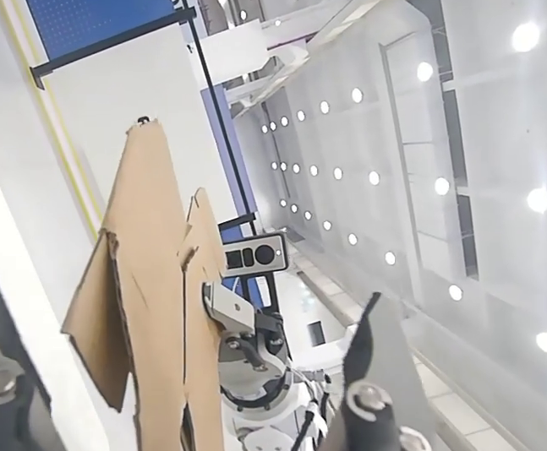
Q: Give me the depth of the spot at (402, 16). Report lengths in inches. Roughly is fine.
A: around 214 in
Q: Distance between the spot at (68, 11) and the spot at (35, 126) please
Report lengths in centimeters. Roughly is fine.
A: around 87 cm
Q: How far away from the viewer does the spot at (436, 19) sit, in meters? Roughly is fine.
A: around 5.19 m
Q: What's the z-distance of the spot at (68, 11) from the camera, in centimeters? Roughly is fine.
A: around 273 cm
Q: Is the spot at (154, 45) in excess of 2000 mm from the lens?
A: yes
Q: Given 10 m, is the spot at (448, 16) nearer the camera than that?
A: yes
